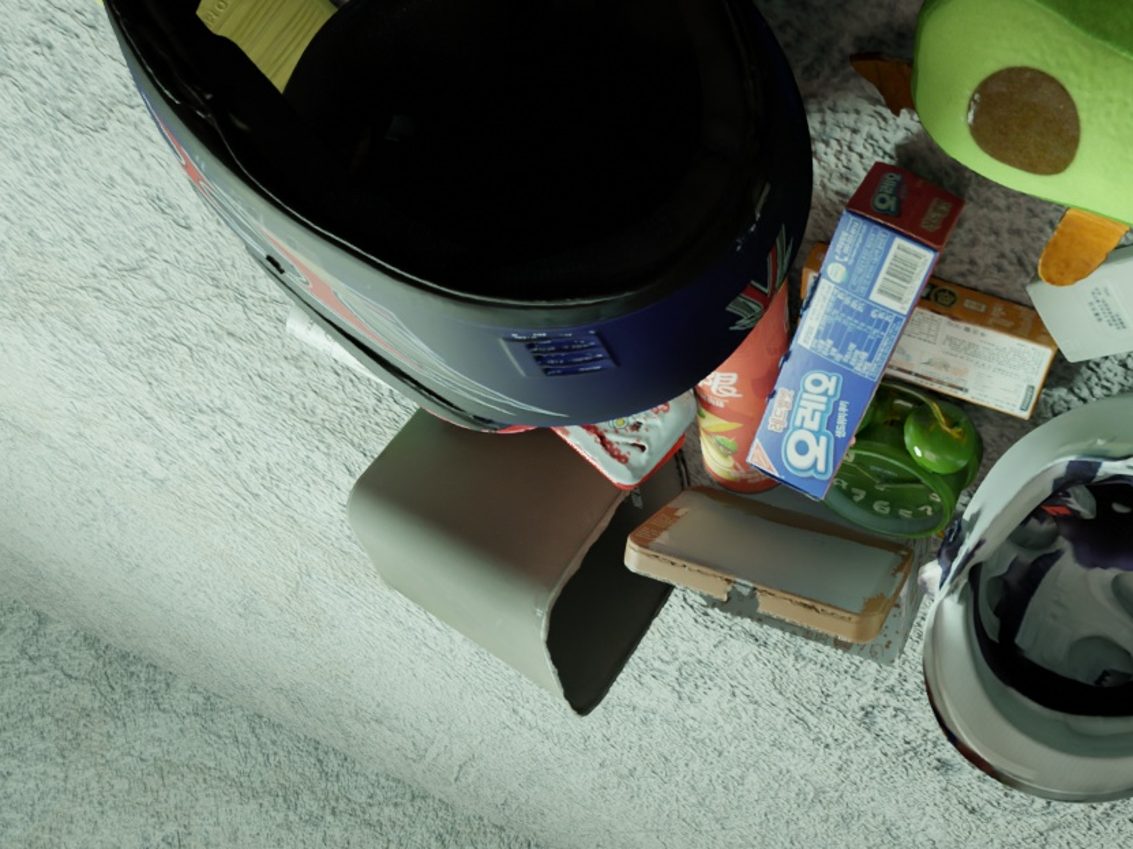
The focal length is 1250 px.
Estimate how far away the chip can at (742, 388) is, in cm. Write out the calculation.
Edges: (783, 283), (762, 491)
Physical size across the line of sight ≈ 13.6 cm
Size in pixels = √((783 − 762)² + (491 − 283)²) = 209 px
Depth = focal length × physical size ÷ size in pixels = 1250 × 13.6 ÷ 209 = 81.3 cm
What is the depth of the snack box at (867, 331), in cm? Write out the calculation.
Edges: (918, 177), (775, 480)
Physical size across the line of sight ≈ 19.0 cm
Size in pixels = √((918 − 775)² + (480 − 177)²) = 335 px
Depth = focal length × physical size ÷ size in pixels = 1250 × 19.0 ÷ 335 = 70.9 cm
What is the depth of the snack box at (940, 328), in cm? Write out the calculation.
Edges: (800, 287), (1049, 369)
Physical size across the line of sight ≈ 15.7 cm
Size in pixels = √((1049 − 800)² + (369 − 287)²) = 262 px
Depth = focal length × physical size ÷ size in pixels = 1250 × 15.7 ÷ 262 = 74.9 cm
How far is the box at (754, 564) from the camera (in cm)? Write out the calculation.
Edges: (633, 531), (914, 623)
Physical size across the line of sight ≈ 21.8 cm
Size in pixels = √((914 − 633)² + (623 − 531)²) = 296 px
Depth = focal length × physical size ÷ size in pixels = 1250 × 21.8 ÷ 296 = 92.1 cm
